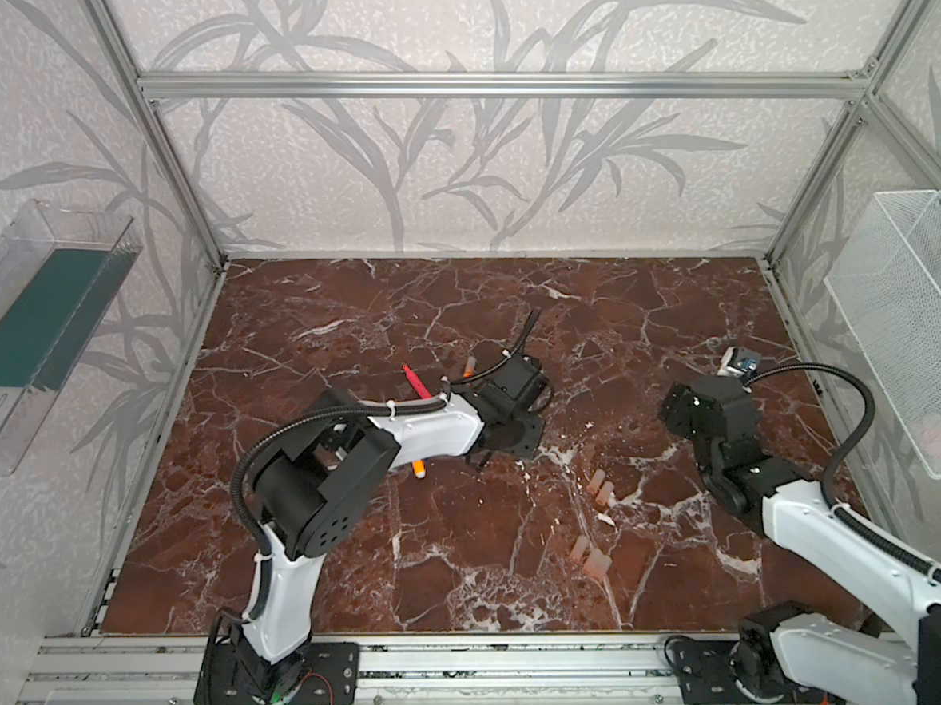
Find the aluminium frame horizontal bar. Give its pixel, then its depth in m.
(150, 85), 0.954 m
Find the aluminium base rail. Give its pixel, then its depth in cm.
(339, 697), 73.2 cm
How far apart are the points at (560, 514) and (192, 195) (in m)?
0.883
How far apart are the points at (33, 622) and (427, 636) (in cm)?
52.0
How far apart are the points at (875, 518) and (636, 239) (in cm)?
65.0
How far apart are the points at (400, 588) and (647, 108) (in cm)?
87.5
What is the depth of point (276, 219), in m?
1.206
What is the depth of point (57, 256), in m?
0.789
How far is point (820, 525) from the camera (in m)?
0.549
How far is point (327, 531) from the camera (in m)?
0.515
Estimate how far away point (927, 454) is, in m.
0.735
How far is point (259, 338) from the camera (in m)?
1.112
